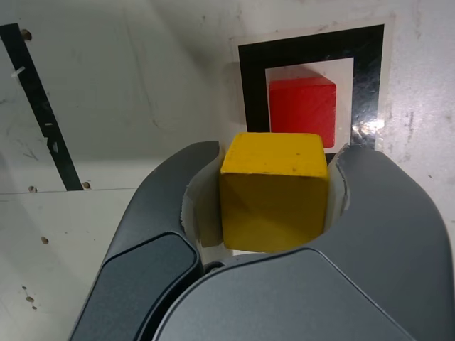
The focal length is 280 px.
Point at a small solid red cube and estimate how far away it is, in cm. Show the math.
Pixel: (301, 102)
Edges: (269, 112), (335, 112)
Size in pixels = 335 - 269 = 66 px
Physical size ≈ 3.9 cm
Distance from the camera = focal length × physical size / size in pixels = 280 × 3.9 / 66 = 16.5 cm
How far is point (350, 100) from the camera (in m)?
0.203
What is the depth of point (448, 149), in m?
0.206
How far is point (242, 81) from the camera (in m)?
0.209
